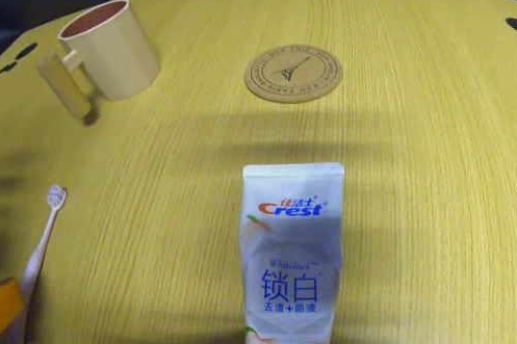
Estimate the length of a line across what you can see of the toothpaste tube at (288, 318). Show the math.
Actual size ≈ 3.2 cm
Endpoints: (246, 317), (333, 320)
Apparent size = √((333 − 246)² + (320 − 317)²) = 87 px
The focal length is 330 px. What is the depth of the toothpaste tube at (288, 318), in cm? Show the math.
Depth = focal length × actual size / apparent size = 330 × 3.2 / 87 = 12.1 cm
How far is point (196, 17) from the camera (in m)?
0.366
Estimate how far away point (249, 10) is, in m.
0.358
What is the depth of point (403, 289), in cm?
19.0
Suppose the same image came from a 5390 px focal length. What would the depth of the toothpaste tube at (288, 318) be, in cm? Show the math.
Depth = focal length × actual size / apparent size = 5390 × 3.2 / 87 = 198.3 cm
